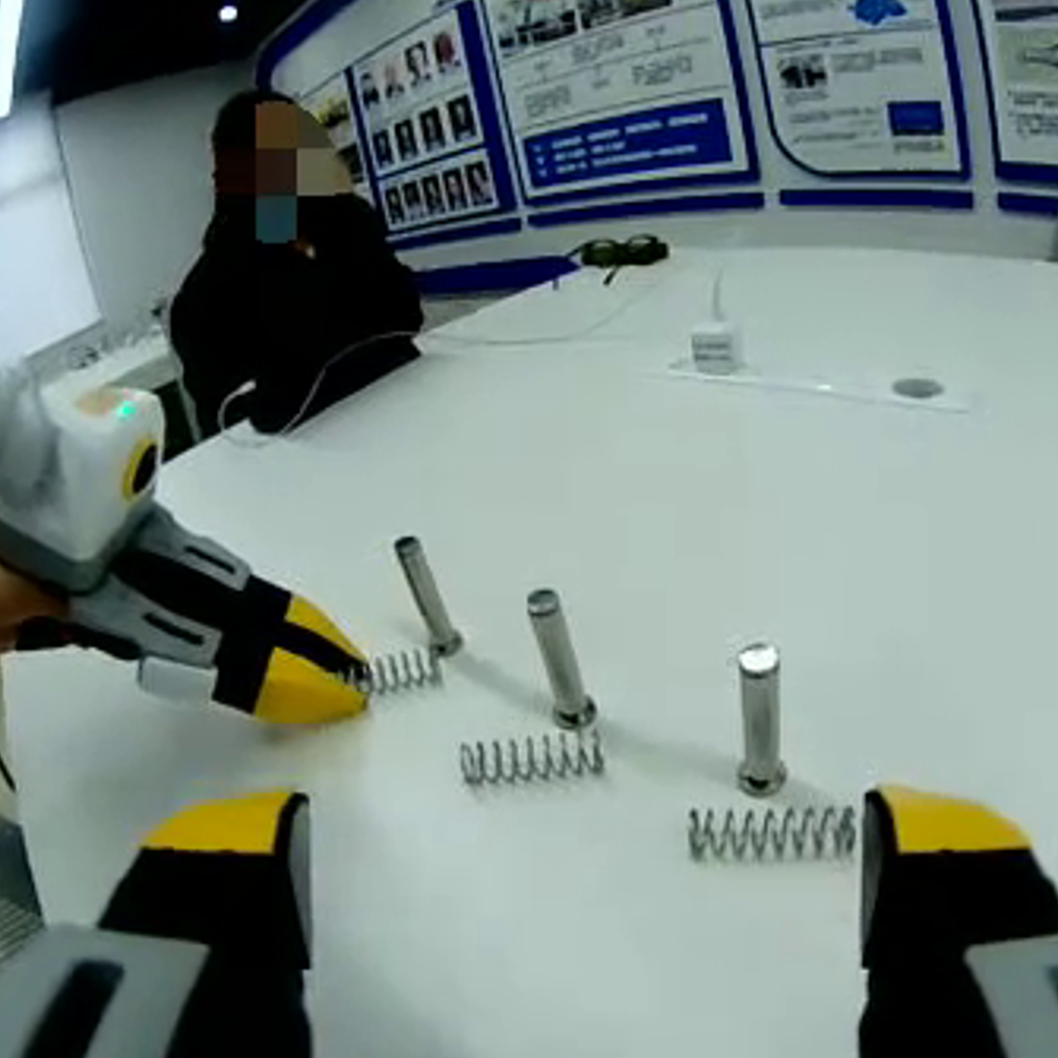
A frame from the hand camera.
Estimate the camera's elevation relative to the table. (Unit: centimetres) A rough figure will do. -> 19
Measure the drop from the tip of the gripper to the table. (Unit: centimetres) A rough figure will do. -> 8
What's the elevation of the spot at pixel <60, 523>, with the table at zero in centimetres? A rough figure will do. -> 13
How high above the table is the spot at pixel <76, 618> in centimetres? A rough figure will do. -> 9
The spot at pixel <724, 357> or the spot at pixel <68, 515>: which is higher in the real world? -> spot at pixel <68, 515>
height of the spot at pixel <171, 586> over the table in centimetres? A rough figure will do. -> 7
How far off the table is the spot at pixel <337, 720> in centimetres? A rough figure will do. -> 0
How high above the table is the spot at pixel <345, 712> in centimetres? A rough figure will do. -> 0
